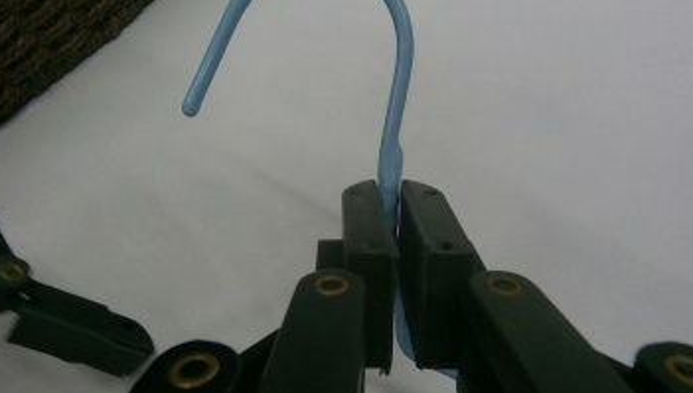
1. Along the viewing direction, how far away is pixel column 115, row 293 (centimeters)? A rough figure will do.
approx. 19 cm
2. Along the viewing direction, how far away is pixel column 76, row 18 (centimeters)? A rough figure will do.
approx. 25 cm
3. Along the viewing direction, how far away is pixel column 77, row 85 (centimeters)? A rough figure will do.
approx. 25 cm
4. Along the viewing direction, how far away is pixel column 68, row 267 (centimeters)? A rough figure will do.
approx. 20 cm
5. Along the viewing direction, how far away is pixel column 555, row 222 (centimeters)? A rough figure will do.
approx. 18 cm
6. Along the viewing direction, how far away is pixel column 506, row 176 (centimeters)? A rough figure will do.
approx. 19 cm
